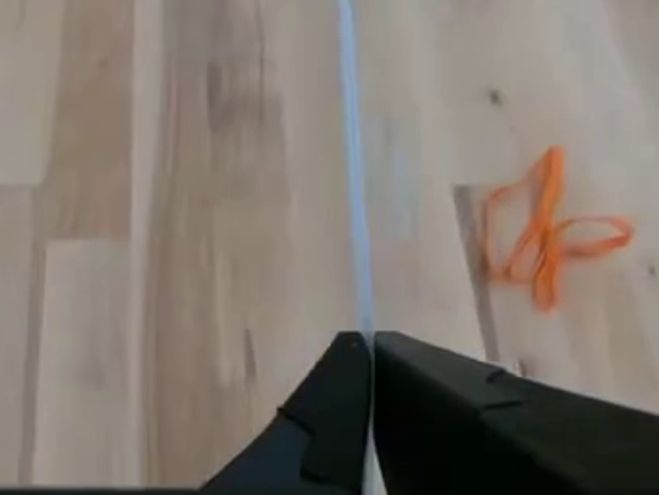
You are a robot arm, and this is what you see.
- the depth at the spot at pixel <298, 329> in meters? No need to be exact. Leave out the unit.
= 0.32
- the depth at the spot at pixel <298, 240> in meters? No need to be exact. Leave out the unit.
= 0.34
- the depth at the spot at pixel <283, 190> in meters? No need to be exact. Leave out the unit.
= 0.35
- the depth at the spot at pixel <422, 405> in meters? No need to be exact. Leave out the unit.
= 0.08
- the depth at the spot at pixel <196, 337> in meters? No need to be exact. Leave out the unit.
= 0.31
